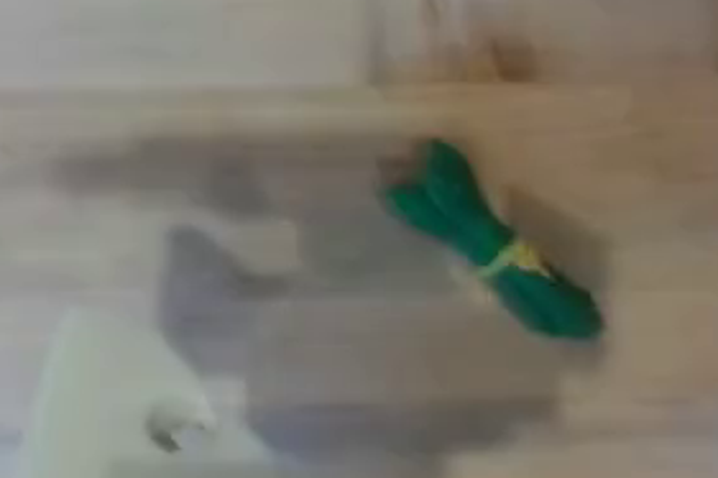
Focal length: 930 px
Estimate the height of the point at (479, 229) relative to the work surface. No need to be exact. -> Its height is 2 cm.
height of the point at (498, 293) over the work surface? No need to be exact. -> It's 0 cm up.
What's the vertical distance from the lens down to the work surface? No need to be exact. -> It's 39 cm up.
